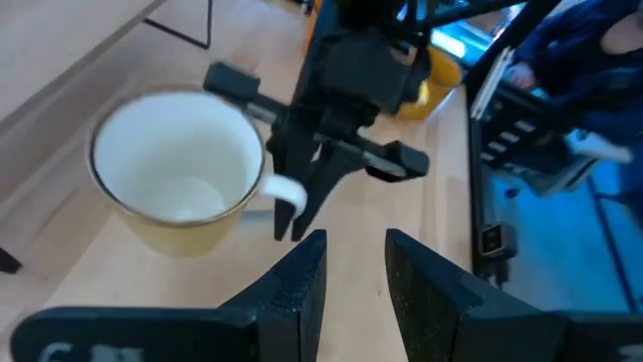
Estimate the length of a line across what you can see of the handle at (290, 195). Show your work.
Actual size ≈ 3.5 cm
Edges: (265, 177), (305, 206)
Size in pixels = sqrt((305 - 265)^2 + (206 - 177)^2) = 49 px
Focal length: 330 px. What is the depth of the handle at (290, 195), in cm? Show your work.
Depth = focal length * actual size / size in pixels = 330 * 3.5 / 49 = 23.6 cm
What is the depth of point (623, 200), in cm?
202.4
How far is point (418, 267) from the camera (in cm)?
7.7
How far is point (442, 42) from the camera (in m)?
0.80
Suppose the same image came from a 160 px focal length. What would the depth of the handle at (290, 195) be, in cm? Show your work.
Depth = focal length * actual size / size in pixels = 160 * 3.5 / 49 = 11.4 cm
